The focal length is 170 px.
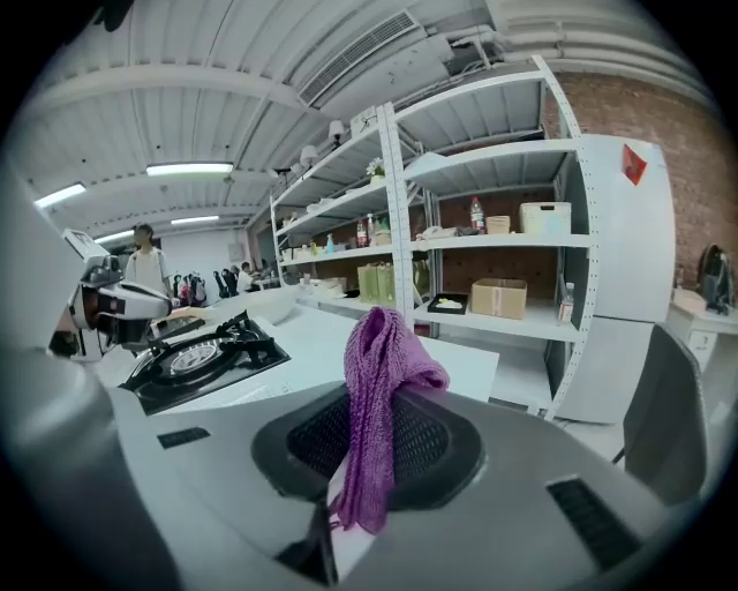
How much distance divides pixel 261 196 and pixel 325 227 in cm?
305.2

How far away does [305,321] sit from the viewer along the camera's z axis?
0.532 meters

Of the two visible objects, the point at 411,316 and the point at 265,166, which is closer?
the point at 411,316

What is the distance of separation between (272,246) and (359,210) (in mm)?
2036

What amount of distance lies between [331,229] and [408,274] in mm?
1740

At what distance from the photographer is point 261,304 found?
440 mm

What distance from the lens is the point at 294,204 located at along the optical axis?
2270 mm

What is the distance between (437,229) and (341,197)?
77.2cm

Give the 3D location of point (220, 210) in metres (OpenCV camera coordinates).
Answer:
(-3.987, -2.270, 3.558)

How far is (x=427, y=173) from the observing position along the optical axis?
836 mm

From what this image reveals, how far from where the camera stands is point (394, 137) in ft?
2.820

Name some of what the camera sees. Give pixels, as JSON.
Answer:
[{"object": "red brick wall", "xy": [629, 106]}]

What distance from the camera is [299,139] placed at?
2.006 metres

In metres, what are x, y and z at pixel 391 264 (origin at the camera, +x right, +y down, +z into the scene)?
(0.146, -0.207, 1.164)

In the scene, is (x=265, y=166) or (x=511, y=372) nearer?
(x=511, y=372)

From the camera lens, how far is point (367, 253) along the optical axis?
1233 millimetres

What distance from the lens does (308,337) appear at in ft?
1.365

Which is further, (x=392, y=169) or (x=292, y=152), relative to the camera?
(x=292, y=152)
